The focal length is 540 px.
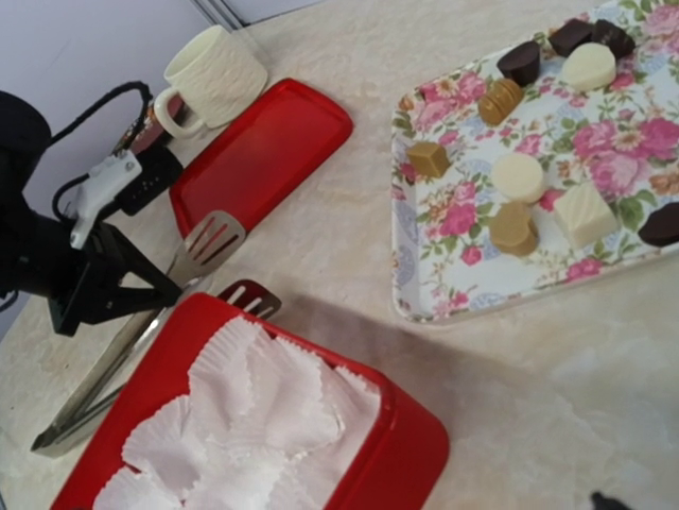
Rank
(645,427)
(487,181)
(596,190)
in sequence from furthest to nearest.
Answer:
(487,181) → (596,190) → (645,427)

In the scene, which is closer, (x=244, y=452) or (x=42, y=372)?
(x=244, y=452)

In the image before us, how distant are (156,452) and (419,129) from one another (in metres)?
0.290

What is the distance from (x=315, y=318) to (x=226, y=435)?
94mm

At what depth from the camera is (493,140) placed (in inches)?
13.42

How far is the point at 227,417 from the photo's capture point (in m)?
0.308

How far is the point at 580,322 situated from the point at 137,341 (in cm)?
33.9

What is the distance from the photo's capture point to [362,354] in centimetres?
30.7

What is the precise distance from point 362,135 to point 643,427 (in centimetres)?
31.5

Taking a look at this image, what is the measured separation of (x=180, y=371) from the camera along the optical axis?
345mm

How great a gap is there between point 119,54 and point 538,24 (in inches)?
25.96

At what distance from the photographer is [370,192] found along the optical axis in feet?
1.284

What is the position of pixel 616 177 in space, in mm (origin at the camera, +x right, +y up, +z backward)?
(151, 41, -269)

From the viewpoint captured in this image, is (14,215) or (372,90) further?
(372,90)

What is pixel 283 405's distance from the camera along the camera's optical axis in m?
0.288

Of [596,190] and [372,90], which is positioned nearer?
[596,190]

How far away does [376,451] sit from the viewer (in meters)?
0.203

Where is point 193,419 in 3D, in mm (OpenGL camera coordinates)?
(-86, -100, -319)

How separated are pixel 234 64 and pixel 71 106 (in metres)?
0.330

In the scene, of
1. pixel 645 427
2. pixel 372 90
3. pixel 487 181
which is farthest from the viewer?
pixel 372 90

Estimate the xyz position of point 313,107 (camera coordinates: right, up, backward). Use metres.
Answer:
(-0.020, 0.144, -0.519)

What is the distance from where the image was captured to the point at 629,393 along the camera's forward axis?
208mm

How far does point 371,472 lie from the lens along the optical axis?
202 millimetres
